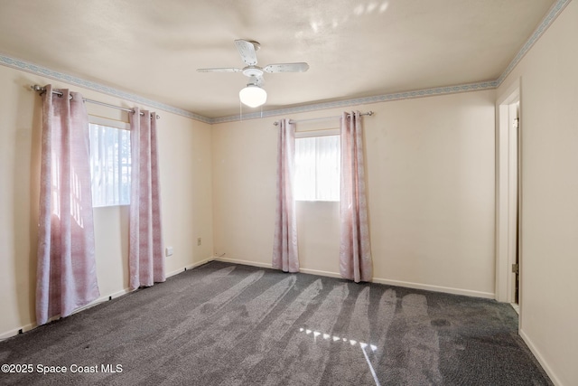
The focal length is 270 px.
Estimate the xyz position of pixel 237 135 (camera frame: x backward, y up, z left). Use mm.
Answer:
(-4324, 936, 841)

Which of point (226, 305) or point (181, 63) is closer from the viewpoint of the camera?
point (181, 63)

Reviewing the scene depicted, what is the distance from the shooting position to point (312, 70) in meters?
2.59

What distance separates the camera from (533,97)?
198cm

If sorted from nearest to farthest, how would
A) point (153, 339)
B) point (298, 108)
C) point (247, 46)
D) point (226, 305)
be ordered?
point (247, 46) → point (153, 339) → point (226, 305) → point (298, 108)

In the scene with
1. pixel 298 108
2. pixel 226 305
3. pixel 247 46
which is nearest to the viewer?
pixel 247 46

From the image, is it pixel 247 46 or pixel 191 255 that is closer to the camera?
pixel 247 46

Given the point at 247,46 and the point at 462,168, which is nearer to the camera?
the point at 247,46

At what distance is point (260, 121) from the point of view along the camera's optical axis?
4.14 metres

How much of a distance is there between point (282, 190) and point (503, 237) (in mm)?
2638

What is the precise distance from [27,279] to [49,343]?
0.64m

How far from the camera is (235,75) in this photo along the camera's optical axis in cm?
269

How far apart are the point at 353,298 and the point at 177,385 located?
6.32 feet

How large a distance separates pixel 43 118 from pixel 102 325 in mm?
1977

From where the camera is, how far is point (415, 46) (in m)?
2.15

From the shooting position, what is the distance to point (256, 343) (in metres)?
2.18

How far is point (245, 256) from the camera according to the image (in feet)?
14.3

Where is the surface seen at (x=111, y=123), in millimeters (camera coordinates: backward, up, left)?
(-3053, 795, 2029)

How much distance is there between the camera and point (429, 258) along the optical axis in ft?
10.6

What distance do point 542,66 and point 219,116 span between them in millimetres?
3865

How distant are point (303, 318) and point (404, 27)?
2.56m

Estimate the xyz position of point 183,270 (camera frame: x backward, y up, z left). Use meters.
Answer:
(-3.98, -1.16, 1.57)

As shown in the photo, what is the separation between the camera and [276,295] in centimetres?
314
